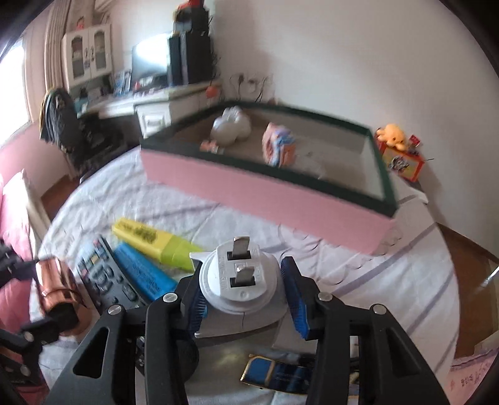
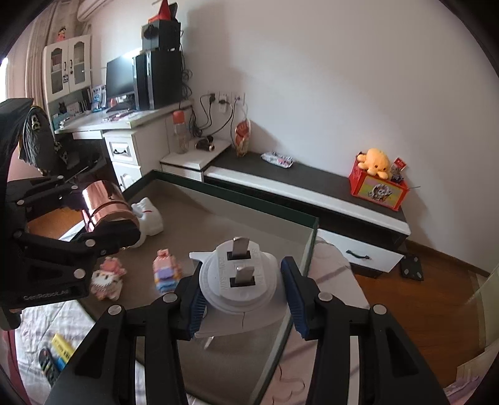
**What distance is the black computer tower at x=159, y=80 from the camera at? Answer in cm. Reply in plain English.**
About 80.4 cm.

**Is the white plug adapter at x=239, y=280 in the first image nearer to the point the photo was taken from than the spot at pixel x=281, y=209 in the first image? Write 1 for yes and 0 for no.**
1

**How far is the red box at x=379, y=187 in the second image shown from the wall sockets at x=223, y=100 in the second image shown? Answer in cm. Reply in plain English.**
About 104.2 cm apart.

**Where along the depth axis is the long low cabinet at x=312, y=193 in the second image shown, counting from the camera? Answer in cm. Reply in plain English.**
It's 91.3 cm away.

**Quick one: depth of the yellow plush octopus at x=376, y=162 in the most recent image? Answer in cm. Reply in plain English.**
Its depth is about 78.4 cm.

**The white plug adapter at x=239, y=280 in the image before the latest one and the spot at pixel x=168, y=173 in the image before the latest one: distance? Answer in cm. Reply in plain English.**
About 17.1 cm.

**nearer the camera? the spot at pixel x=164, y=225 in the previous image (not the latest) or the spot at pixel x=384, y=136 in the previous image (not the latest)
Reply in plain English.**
Pretty sure it's the spot at pixel x=164, y=225 in the previous image (not the latest).

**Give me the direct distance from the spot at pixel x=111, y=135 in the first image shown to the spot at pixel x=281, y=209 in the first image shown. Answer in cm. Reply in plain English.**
Around 188.6 cm, point to point.

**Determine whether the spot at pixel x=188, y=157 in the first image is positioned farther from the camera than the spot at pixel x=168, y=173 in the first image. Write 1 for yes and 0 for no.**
0

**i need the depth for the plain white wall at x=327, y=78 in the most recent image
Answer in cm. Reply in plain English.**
Its depth is about 77.5 cm.

